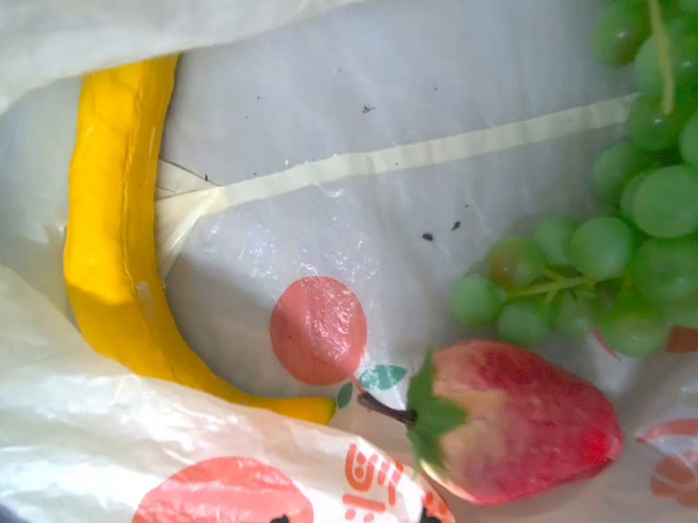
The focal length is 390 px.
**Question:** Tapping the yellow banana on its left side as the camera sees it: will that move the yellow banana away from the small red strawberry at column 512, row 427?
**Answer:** no

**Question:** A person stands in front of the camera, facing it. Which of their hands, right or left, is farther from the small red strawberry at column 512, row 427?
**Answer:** right

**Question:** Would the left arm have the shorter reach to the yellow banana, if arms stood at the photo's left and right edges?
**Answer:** yes

